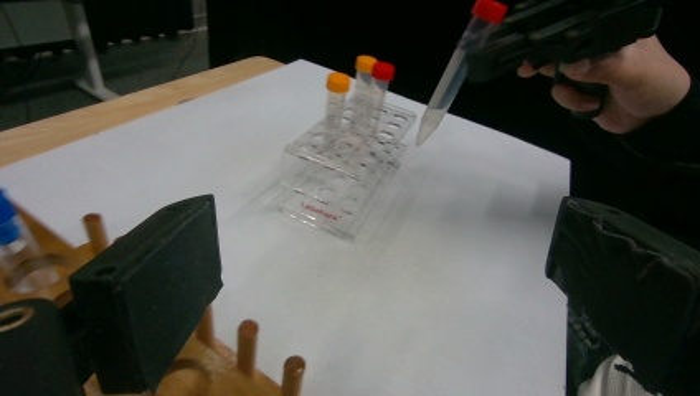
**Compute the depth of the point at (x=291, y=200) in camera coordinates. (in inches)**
It's 13.4 inches away.

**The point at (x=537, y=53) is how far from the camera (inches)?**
9.9 inches from the camera.

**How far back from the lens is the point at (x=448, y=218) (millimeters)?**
Estimated at 385 millimeters.

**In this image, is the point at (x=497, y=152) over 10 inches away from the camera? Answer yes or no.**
Yes.

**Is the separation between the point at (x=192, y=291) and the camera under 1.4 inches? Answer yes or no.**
No.

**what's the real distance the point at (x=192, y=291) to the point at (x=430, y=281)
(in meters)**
I'd say 0.262 meters.

